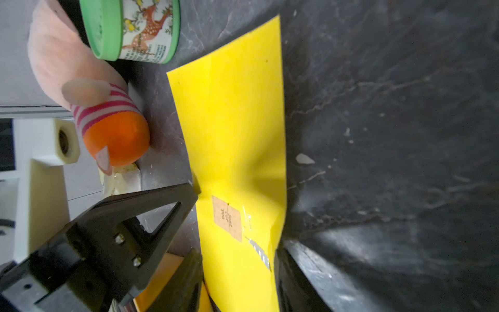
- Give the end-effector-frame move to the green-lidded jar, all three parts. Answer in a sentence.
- I'd say 7.6 cm left, 10.7 cm up and 8.0 cm forward.
